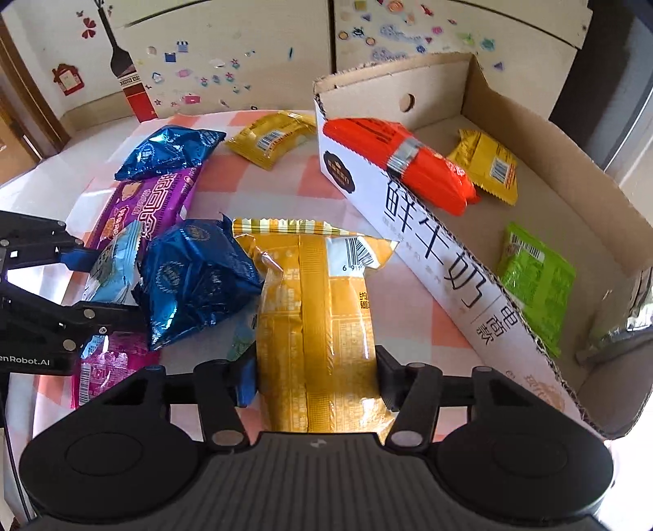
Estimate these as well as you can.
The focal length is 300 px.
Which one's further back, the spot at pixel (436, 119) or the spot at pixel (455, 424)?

the spot at pixel (436, 119)

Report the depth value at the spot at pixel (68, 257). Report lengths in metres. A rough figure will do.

0.16m

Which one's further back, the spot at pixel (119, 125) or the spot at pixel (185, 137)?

the spot at pixel (119, 125)

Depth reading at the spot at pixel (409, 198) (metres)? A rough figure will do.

0.16m

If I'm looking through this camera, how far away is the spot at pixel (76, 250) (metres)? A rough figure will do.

0.16m

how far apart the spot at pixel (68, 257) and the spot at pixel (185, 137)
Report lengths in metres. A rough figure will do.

0.16m

